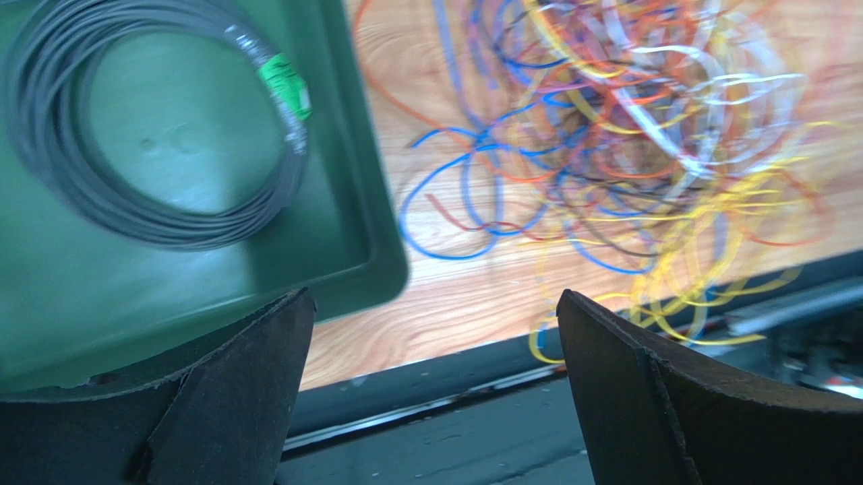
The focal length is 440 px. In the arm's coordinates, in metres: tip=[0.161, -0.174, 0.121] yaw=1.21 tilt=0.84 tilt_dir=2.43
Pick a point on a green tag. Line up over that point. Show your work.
Green tag: at (284, 86)
Spot straight below the gripper: (368, 261)
Offset right in the image ≈ -0.044 m
Offset up in the image ≈ 0.089 m
Image right, in the arm's axes = (cos(yaw), sin(yaw)) = (cos(1.21), sin(1.21)) = (0.353, 0.936)
Image up, in the arm's axes = (-sin(yaw), cos(yaw)) = (-0.936, 0.353)
Move = offset right × image right + offset up × image up = -0.044 × (0.353, 0.936) + 0.089 × (-0.936, 0.353) = (-0.099, -0.010) m
Target = tip + move = (0.161, -0.174) + (-0.099, -0.010) = (0.062, -0.184) m
Length of the move = √((-0.099)² + (-0.010)²) = 0.100 m
Lined up already (within 0.02 m)? 0.100 ≥ 0.02, so no
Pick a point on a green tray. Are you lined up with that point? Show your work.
Green tray: at (345, 201)
Spot straight below the gripper: (368, 261)
Offset right in the image ≈ -0.013 m
Offset up in the image ≈ 0.034 m
Image right, in the arm's axes = (cos(yaw), sin(yaw)) = (cos(1.21), sin(1.21)) = (0.353, 0.936)
Image up, in the arm's axes = (-sin(yaw), cos(yaw)) = (-0.936, 0.353)
Move = offset right × image right + offset up × image up = -0.013 × (0.353, 0.936) + 0.034 × (-0.936, 0.353) = (-0.036, 0.000) m
Target = tip + move = (0.161, -0.174) + (-0.036, 0.000) = (0.125, -0.174) m
Length of the move = √((-0.036)² + 0.000²) = 0.036 m
Lined up (within 0.02 m)? 0.036 ≥ 0.02, so no
